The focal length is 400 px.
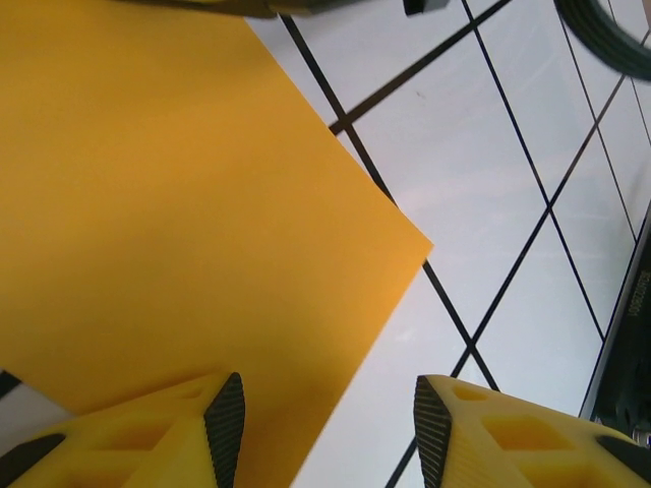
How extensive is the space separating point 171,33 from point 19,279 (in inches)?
2.55

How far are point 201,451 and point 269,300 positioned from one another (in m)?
0.045

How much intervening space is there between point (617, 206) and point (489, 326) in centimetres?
18.4

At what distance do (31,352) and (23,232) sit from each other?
0.075 feet

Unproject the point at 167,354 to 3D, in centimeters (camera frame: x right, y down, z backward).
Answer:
(-3.5, 2.4, -9.0)

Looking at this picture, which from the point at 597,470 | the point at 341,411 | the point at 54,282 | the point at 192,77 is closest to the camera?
the point at 597,470

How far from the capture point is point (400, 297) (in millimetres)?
137

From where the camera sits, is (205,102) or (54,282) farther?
(205,102)

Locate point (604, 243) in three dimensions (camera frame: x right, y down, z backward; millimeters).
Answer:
(181, -2, -257)

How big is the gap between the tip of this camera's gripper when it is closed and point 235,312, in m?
0.030

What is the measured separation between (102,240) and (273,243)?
0.041 meters

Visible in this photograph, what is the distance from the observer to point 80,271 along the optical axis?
0.081m

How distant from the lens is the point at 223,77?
0.104 metres

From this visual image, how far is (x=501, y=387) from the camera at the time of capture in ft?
0.564

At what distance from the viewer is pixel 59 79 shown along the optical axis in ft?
0.267

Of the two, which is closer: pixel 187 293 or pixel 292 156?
pixel 187 293

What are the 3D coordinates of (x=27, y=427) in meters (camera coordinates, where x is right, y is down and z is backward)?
(-0.055, 0.034, -0.074)

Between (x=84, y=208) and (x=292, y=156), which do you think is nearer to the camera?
(x=84, y=208)

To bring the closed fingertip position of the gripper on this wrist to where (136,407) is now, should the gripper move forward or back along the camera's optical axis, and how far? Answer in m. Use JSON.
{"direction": "back", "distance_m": 0.020}

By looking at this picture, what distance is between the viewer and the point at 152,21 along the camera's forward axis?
0.307 feet

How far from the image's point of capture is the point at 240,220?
10.4 centimetres

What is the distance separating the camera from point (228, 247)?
0.101m

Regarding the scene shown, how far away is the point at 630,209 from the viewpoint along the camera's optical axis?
0.293m

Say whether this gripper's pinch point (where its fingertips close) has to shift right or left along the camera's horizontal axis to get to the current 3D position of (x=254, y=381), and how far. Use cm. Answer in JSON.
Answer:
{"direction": "left", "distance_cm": 1.9}

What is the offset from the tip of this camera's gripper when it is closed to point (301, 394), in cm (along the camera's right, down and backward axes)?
(-0.8, 0.7, -1.7)

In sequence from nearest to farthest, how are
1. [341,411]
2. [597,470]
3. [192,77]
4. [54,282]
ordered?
1. [597,470]
2. [54,282]
3. [192,77]
4. [341,411]

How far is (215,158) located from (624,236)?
0.299 meters
